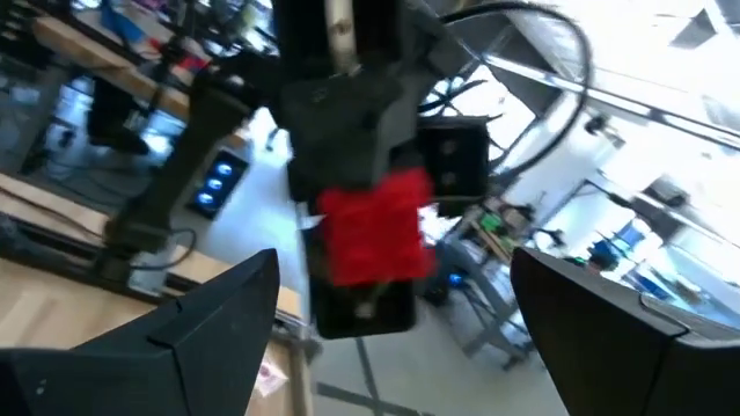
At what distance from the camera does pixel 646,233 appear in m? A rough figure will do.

4.5m

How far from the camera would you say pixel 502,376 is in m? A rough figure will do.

3.5m

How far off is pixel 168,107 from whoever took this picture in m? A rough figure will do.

1.4m

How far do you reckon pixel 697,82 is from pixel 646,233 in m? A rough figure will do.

1.8m

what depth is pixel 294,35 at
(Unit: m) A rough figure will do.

0.2m

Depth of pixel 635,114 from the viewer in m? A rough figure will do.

4.3m

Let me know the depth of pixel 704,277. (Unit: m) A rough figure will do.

4.3m

